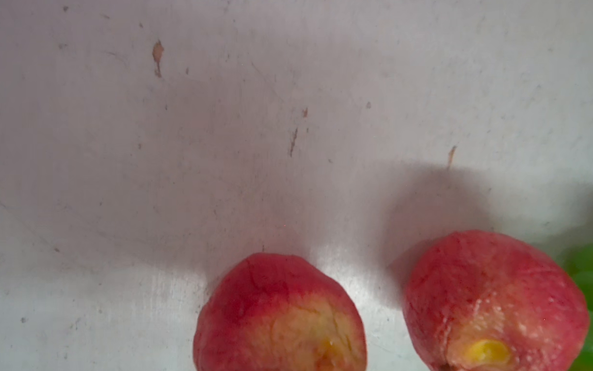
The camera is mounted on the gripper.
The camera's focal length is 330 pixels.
(1) Could you estimate how far the spot at pixel (200, 42) is from the camera? No need to be exact. Use a full sentence.
Solution: The camera depth at the spot at pixel (200, 42) is 0.12 meters.
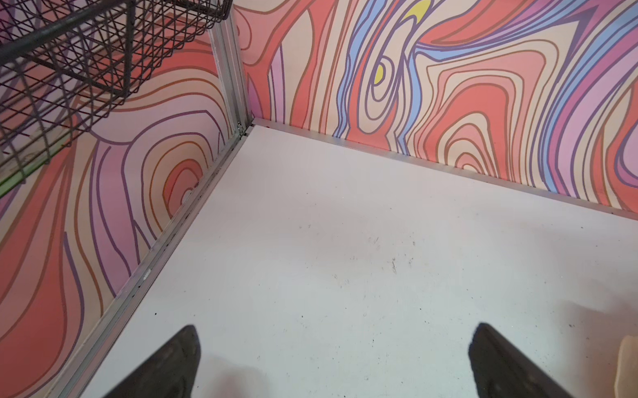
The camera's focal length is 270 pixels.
(2) Could you estimate how far the spot at pixel (217, 147) is from the camera? No need to be exact. Use a full sentence.
Solution: The camera depth at the spot at pixel (217, 147) is 0.56 meters.
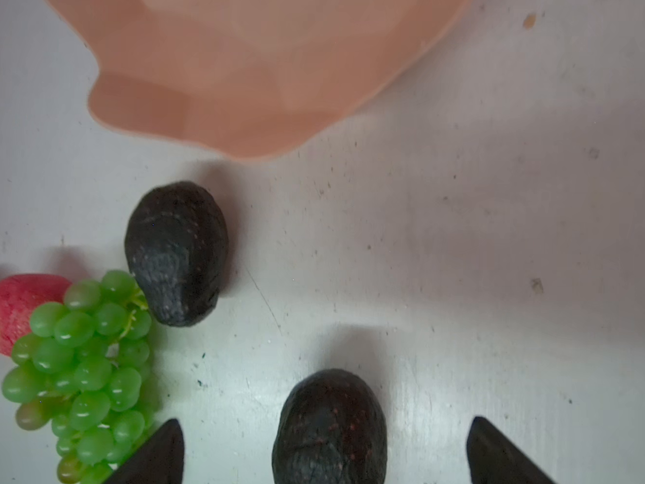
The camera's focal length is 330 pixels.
(3) Could you estimate how far the spot at pixel (496, 34) is from the camera? No need to be exact. Use a full sentence.
Solution: The camera depth at the spot at pixel (496, 34) is 0.19 meters.
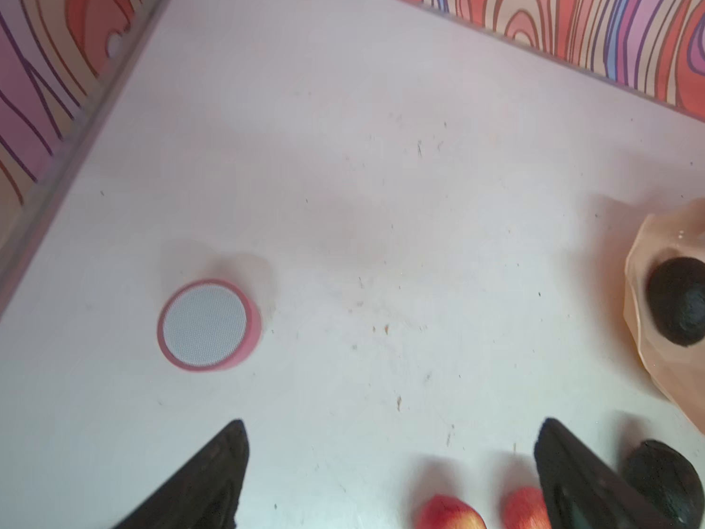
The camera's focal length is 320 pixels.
(4) Could you estimate how far the spot at pixel (562, 56) is from the camera? No need to be exact. Use a full sentence.
Solution: The camera depth at the spot at pixel (562, 56) is 0.46 meters.
